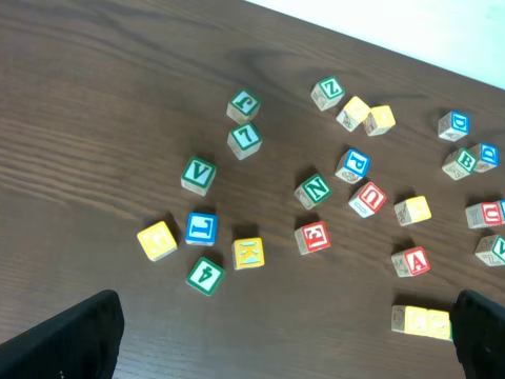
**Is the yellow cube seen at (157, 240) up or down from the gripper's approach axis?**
down

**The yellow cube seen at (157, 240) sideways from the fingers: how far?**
left: 13.1 cm

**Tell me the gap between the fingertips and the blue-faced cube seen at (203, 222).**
approximately 28.5 cm

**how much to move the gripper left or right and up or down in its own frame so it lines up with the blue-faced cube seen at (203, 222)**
left: 8.7 cm, down: 12.1 cm

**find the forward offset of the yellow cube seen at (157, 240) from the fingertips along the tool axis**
approximately 22.1 cm

